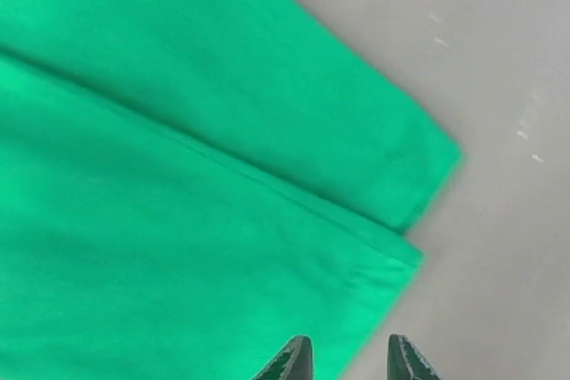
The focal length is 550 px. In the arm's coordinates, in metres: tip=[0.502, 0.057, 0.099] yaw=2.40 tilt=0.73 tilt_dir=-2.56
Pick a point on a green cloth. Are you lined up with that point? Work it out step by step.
Green cloth: at (168, 182)
Going straight down, the gripper lands at: (309, 291)
Offset right in the picture ≈ -0.053 m
Offset up in the picture ≈ 0.043 m
Picture right, in the arm's axes = (cos(yaw), sin(yaw)) = (cos(2.40), sin(2.40)) = (-0.737, 0.675)
Picture up, in the arm's axes = (-sin(yaw), cos(yaw)) = (-0.675, -0.737)
Move = offset right × picture right + offset up × picture up = -0.053 × (-0.737, 0.675) + 0.043 × (-0.675, -0.737) = (0.010, -0.067) m
New position = tip + move = (0.502, 0.057) + (0.010, -0.067) = (0.512, -0.010) m
Distance to move = √(0.010² + (-0.067)²) = 0.068 m
Lined up (within 0.02 m)? 0.068 ≥ 0.02, so no
